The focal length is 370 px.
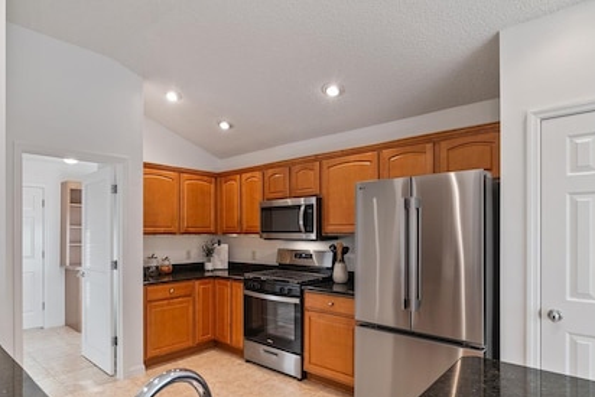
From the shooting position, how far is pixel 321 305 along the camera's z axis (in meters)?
3.17

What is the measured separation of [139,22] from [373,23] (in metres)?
1.62

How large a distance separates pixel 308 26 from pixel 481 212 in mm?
1599

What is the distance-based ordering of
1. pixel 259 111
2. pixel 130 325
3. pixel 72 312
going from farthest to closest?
pixel 72 312 → pixel 259 111 → pixel 130 325

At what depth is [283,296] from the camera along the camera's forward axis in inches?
133

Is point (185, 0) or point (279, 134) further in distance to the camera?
point (279, 134)

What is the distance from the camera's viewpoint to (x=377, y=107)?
3.41 m

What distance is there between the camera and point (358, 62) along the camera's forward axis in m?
2.87

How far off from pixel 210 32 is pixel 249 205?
1.95 metres

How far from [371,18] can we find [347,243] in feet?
6.71

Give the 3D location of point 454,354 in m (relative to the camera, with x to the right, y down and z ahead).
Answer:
(0.96, 0.98, 2.33)

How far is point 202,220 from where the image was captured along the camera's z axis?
14.1ft

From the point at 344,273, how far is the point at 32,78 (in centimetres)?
304

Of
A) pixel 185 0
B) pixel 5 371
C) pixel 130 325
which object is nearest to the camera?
pixel 5 371

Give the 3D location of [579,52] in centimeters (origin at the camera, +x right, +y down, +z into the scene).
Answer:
(143, -73, 219)

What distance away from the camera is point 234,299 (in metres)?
3.84

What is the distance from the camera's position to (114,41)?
286cm

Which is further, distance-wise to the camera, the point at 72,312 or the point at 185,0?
the point at 72,312

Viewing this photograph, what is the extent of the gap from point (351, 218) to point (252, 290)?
1.23 meters

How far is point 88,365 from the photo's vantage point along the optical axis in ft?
10.8

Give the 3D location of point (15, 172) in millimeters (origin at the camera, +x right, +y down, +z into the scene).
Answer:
(-2037, -186, 2439)

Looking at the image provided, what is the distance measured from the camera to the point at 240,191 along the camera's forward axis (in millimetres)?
4270
